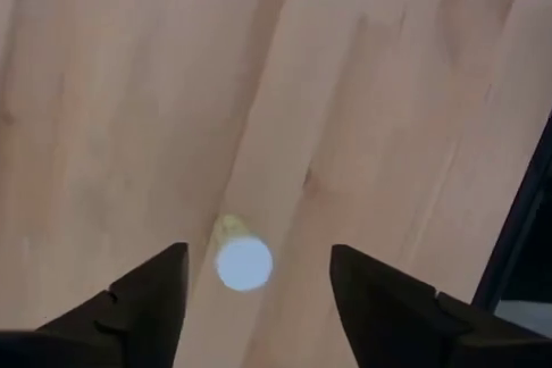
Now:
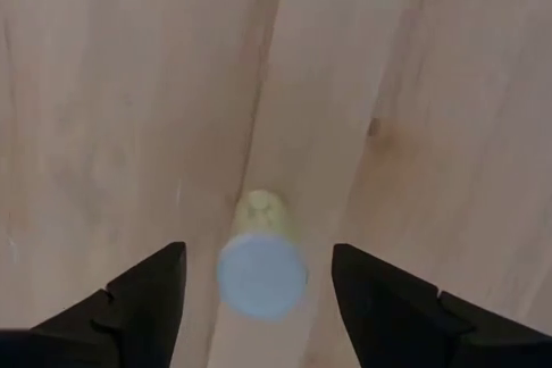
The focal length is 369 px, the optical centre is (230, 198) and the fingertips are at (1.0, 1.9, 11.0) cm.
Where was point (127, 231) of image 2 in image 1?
[126, 238]
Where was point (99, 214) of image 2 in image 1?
[105, 224]
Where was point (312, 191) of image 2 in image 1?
[266, 218]
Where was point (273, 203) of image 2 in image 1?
[239, 225]
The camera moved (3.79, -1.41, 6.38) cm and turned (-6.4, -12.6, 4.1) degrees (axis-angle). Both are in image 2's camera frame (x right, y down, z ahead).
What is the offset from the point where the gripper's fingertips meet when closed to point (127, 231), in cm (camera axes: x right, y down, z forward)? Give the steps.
In image 1: (126, 238)
Lens distortion: small
With the camera's turn undone = (126, 238) rotated by (6.4, 12.6, -4.1) degrees = (212, 200)
Shift in x = 212 - 127 = 85 px
Pixels from centre = 212 - 230 = -18 px
Depth = (focal length * move right - pixels from centre * move ahead) / shift = (369 * 3.79 - (-18) * 6.38) / 85 = (1398.51 - (-114.84)) / 85 = 1513.35 / 85 = 17.8 cm
Right of the camera = (x - centre x) * depth / focal length = (127 - 230) * 17.8 / 369 = -5.0 cm
Down from the camera = (y - centre y) * depth / focal length = (231 - 198) * 17.8 / 369 = 1.6 cm
From the fingertips = (right, down, depth) - fingertips = (-5.0, 1.6, 17.8) - (1.0, 1.9, 11.0) = (-6.0, -0.3, 6.8) cm
If I closed now, would that point be between the fingertips? no
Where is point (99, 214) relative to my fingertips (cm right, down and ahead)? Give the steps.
In image 1: (105, 224)
Lens distortion: small
With the camera's turn undone = (105, 224) rotated by (6.4, 12.6, -4.1) degrees = (191, 188)
Shift in x = 191 - 99 = 92 px
Pixels from centre = 191 - 230 = -39 px
Depth = (focal length * move right - pixels from centre * move ahead) / shift = (369 * 3.79 - (-39) * 6.38) / 92 = (1398.51 - (-248.82)) / 92 = 1647.33 / 92 = 17.9 cm
Right of the camera = (x - centre x) * depth / focal length = (99 - 230) * 17.9 / 369 = -6.4 cm
Down from the camera = (y - centre y) * depth / focal length = (214 - 198) * 17.9 / 369 = 0.8 cm
From the fingertips = (right, down, depth) - fingertips = (-6.4, 0.8, 17.9) - (1.0, 1.9, 11.0) = (-7.4, -1.1, 6.9) cm
If I closed now, would that point be between the fingertips? no
